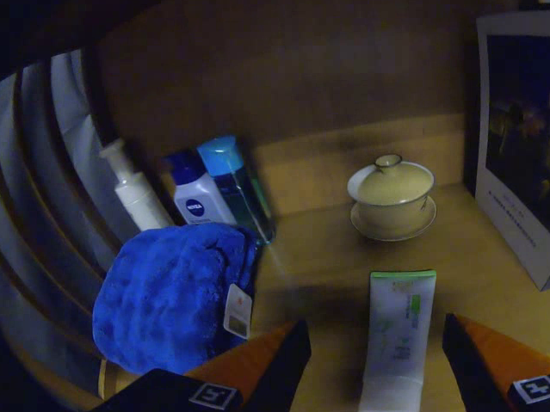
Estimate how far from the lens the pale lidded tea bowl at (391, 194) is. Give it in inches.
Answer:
8.9 inches.
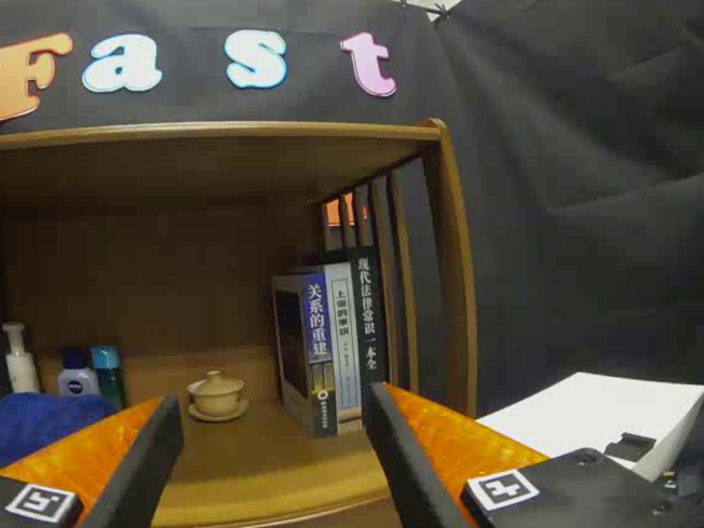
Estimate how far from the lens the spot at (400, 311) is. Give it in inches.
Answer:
20.5 inches.
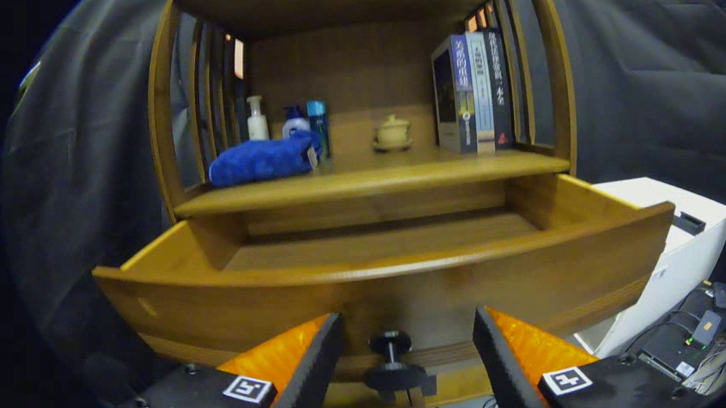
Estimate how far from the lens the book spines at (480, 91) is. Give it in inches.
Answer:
17.3 inches.
